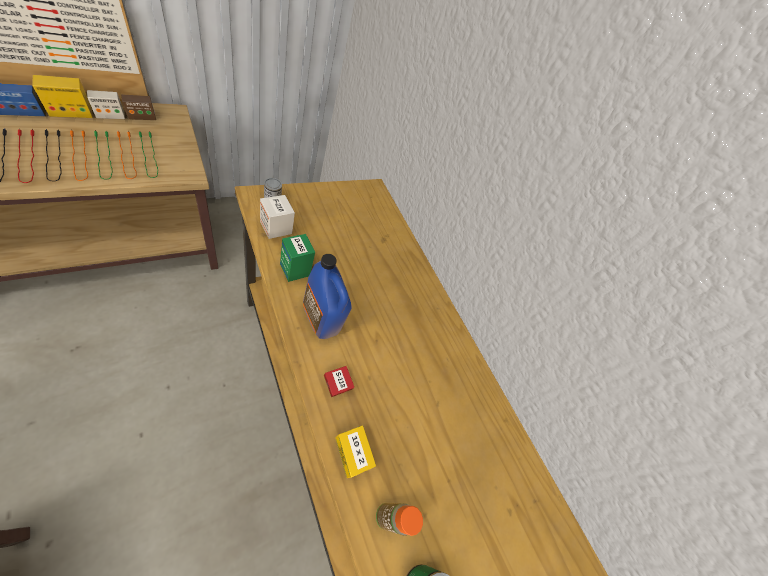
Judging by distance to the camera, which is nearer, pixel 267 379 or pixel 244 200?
pixel 244 200

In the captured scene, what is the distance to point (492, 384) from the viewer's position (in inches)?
50.96

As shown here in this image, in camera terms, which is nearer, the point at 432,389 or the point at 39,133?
the point at 432,389

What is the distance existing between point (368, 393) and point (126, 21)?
78.36 inches

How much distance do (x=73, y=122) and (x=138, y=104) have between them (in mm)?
303

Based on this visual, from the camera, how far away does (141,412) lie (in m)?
1.715

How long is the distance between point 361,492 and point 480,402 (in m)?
0.547

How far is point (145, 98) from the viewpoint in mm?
1678

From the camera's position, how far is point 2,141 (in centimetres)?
141.0

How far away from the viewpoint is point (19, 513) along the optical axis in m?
1.396

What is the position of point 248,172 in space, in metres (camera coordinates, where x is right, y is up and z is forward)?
(-1.065, 0.908, 2.520)

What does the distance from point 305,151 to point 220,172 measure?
2.172 ft

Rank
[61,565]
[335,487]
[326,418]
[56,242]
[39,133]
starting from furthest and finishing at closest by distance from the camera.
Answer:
[56,242], [39,133], [61,565], [326,418], [335,487]

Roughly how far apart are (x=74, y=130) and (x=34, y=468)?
5.265 ft

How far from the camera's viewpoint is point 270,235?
130.6 centimetres

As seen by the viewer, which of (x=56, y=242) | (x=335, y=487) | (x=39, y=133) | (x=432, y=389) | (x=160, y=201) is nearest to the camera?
(x=335, y=487)

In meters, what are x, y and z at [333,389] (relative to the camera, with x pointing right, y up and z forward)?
(-0.167, -0.336, 1.061)

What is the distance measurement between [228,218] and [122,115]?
937 millimetres

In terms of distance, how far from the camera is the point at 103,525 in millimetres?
1456

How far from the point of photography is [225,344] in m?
2.029

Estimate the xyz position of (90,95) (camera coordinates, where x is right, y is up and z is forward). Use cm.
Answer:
(-142.8, 93.7, 155.9)

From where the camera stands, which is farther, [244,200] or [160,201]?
[160,201]

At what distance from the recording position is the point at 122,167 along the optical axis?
5.032 feet
